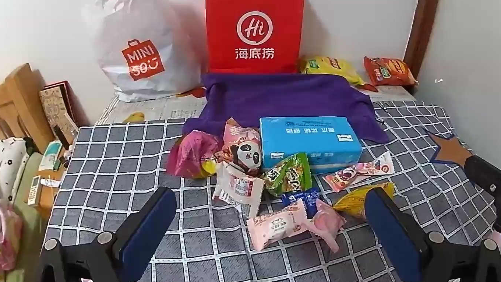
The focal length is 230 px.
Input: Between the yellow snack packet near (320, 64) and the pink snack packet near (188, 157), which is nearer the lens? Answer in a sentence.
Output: I'd say the pink snack packet.
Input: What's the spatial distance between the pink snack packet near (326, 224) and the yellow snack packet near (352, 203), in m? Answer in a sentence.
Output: It's about 0.054 m.
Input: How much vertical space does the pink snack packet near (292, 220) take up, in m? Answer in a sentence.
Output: It stands 0.029 m high.
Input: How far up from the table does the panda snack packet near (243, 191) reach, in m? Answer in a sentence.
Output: It stands 0.052 m high.
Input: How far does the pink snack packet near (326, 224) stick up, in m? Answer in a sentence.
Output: It stands 0.045 m high.
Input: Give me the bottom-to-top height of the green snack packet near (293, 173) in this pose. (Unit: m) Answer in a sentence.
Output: It stands 0.047 m high.
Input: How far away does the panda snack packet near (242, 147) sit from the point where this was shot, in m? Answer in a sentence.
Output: It's about 0.306 m away.
